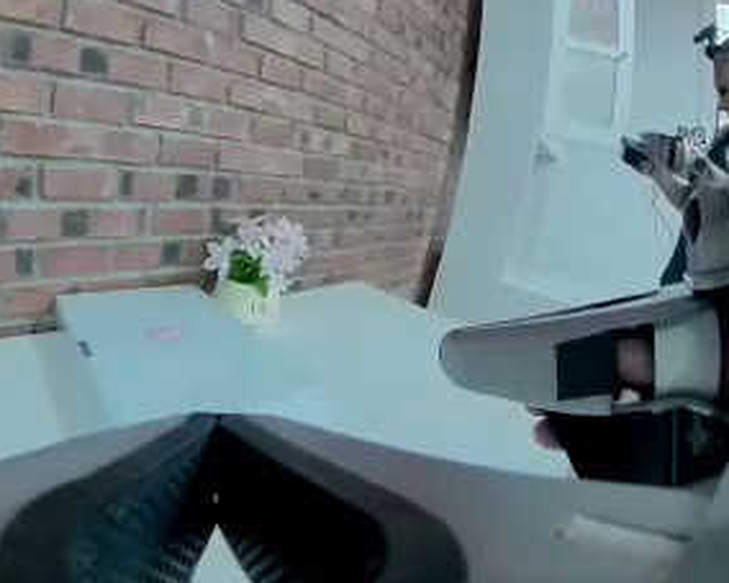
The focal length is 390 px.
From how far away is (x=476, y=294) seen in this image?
1490 mm

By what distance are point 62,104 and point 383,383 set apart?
24.38 inches

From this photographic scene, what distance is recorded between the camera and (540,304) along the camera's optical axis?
1395mm

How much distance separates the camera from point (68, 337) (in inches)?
16.05

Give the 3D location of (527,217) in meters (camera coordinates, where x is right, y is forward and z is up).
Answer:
(0.807, 1.979, 0.338)

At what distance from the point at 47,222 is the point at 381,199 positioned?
891 millimetres

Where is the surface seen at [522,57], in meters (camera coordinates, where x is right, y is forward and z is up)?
(0.592, 1.251, 0.751)

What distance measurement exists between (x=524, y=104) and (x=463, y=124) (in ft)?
0.929

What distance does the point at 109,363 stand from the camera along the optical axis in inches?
13.96

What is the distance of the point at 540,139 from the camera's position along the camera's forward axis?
4.300 feet

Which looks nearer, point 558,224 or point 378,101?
point 378,101

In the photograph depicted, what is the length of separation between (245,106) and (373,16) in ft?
1.555

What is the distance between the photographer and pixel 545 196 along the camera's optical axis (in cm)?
198.4

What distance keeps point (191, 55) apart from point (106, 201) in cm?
26.8

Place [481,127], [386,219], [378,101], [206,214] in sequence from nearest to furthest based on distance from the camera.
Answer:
[206,214]
[378,101]
[386,219]
[481,127]

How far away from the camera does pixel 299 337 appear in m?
0.691

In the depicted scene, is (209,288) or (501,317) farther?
(501,317)

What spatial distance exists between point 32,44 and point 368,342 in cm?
72.1

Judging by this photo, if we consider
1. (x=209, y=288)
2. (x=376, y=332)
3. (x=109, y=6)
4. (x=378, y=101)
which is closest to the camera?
(x=109, y=6)

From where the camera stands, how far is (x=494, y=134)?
4.433ft

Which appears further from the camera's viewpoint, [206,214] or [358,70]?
[358,70]

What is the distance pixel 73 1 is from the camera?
0.994 ft

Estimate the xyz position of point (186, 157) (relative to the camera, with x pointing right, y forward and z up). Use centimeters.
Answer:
(-27.3, 54.6, 21.3)
